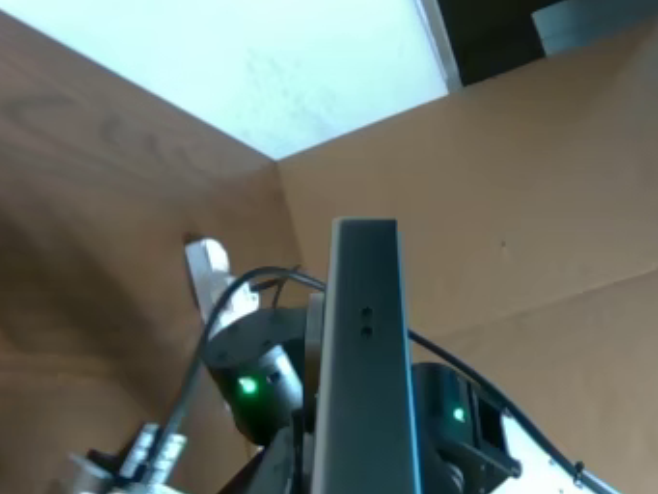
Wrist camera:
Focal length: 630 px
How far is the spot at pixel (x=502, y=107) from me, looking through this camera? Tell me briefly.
107.3 cm, roughly.
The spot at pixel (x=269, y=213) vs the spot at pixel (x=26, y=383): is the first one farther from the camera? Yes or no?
yes
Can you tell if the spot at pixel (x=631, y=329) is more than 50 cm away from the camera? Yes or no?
yes
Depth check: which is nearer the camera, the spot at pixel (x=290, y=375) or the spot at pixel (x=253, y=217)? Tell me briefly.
Pretty sure it's the spot at pixel (x=290, y=375).
